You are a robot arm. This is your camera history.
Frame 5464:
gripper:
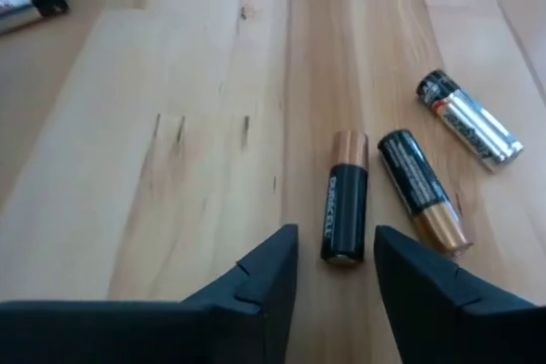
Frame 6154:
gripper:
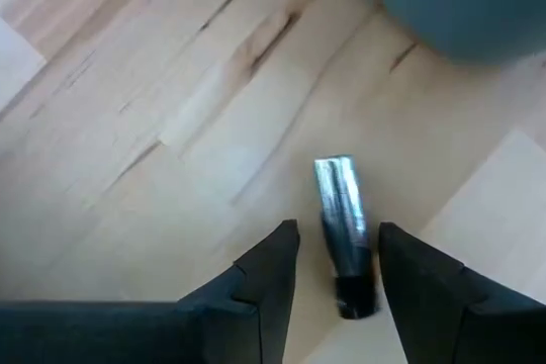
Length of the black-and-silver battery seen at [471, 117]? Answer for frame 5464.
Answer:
~1.9 inches
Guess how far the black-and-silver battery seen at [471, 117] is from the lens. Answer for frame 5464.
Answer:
~5.1 inches
